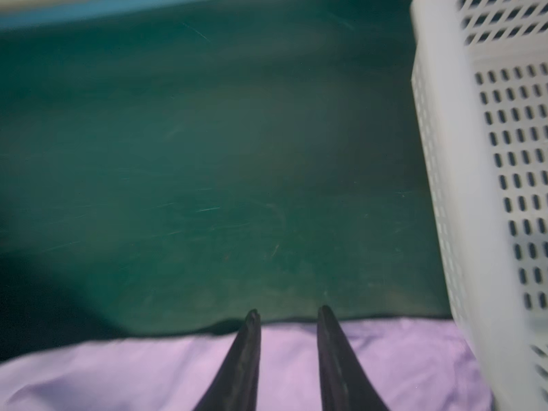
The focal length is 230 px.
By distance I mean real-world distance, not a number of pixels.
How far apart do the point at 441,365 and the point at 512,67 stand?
22.3 centimetres

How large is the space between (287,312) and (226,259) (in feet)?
0.21

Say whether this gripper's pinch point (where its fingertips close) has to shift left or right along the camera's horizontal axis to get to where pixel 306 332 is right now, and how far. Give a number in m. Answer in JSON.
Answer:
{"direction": "right", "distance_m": 0.022}

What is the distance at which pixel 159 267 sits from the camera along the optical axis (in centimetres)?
21.2

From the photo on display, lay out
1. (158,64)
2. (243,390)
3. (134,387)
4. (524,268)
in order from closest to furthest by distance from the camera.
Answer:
1. (243,390)
2. (524,268)
3. (134,387)
4. (158,64)

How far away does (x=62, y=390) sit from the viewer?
215 mm

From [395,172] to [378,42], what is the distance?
0.369ft

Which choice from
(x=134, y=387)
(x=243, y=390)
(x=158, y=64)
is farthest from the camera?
(x=158, y=64)

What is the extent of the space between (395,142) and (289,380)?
19.8cm

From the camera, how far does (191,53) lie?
0.22 m

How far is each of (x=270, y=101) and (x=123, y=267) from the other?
0.637ft

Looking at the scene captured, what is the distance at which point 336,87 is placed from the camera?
199 mm

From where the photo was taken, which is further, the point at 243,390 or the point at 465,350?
the point at 465,350

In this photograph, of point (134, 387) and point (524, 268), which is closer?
point (524, 268)

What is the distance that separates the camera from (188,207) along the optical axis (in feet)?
0.70

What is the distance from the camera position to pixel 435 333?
173 millimetres

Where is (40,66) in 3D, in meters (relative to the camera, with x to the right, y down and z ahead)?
(-0.252, -0.140, 0.251)

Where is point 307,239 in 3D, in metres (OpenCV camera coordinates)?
(0.029, 0.026, 0.193)

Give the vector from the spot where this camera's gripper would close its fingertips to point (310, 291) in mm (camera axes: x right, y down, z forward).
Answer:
(26, 20, 93)

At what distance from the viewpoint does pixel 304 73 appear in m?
0.20

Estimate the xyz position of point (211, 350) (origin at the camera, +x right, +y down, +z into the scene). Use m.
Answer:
(-0.051, 0.111, 0.198)

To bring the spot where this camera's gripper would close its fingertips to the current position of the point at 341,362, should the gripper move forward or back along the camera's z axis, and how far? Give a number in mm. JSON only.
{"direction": "back", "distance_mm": 31}

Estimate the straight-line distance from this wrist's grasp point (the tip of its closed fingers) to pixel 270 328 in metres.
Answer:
0.11

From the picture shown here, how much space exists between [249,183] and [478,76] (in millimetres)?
210

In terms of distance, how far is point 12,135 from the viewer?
24.9 cm

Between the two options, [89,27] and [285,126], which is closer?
[285,126]

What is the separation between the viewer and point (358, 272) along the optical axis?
18.5cm
